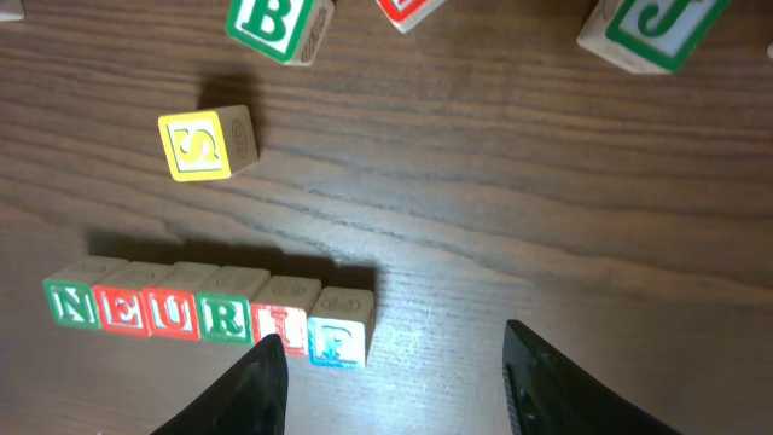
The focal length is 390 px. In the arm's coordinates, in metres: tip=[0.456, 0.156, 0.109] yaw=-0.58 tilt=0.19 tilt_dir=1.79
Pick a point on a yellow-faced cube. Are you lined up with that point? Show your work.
Yellow-faced cube: at (208, 137)
Spot straight below the gripper: (413, 218)
Offset right in the image ≈ -0.090 m
Offset up in the image ≈ 0.043 m
Image right, in the arm's axes = (cos(yaw), sin(yaw)) = (cos(-0.58), sin(-0.58)) = (0.836, -0.548)
Image up, in the arm's axes = (-sin(yaw), cos(yaw)) = (0.548, 0.836)
Move = offset right × image right + offset up × image up = -0.090 × (0.836, -0.548) + 0.043 × (0.548, 0.836) = (-0.052, 0.085) m
Goal = tip + move = (0.456, 0.156) + (-0.052, 0.085) = (0.404, 0.241) m
Distance to move = √((-0.052)² + 0.085²) = 0.100 m
Lined up (within 0.02 m)? 0.100 ≥ 0.02, so no
